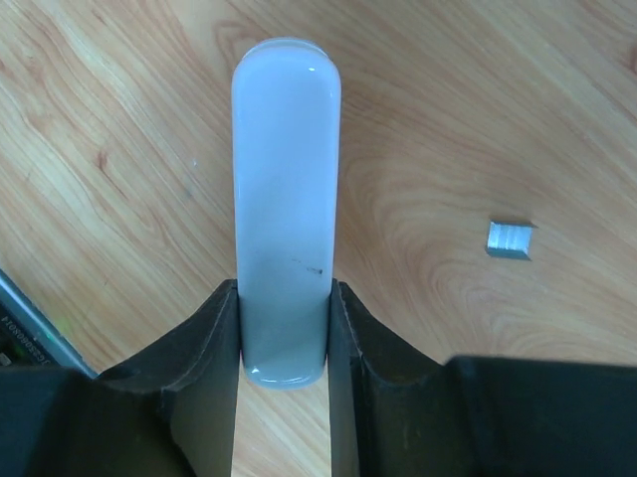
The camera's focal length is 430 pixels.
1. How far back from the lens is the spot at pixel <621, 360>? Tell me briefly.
From where the picture was taken, the spot at pixel <621, 360> is about 16.9 cm away.
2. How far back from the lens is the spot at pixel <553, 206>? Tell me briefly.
From where the picture was taken, the spot at pixel <553, 206> is about 16.1 cm away.
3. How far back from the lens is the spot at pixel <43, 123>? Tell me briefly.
From where the picture was taken, the spot at pixel <43, 123> is about 18.8 cm away.
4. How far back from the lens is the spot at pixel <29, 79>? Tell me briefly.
From where the picture was taken, the spot at pixel <29, 79> is about 18.4 cm away.
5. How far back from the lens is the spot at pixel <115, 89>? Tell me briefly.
From where the picture was taken, the spot at pixel <115, 89> is about 17.9 cm away.
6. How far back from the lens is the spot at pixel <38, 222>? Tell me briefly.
From where the picture was taken, the spot at pixel <38, 222> is about 20.0 cm away.
